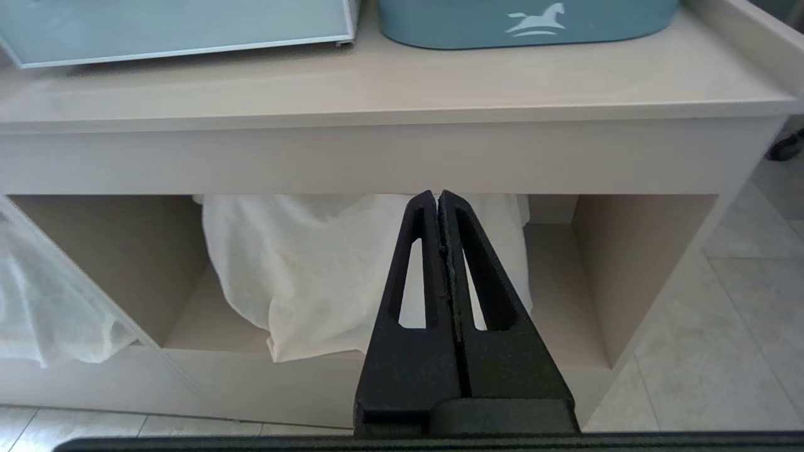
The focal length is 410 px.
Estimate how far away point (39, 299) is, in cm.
77.2
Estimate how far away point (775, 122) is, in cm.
33.4
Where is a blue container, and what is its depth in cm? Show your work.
Location: (434, 24)
Opposite edges: (381, 24), (668, 24)
Size in pixels = 668 - 381 = 287 px
Real size ≈ 30.2 cm
Depth = focal length · real size / size in pixels = 410 · 30.2 / 287 = 43.1 cm
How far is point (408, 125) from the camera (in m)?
0.362
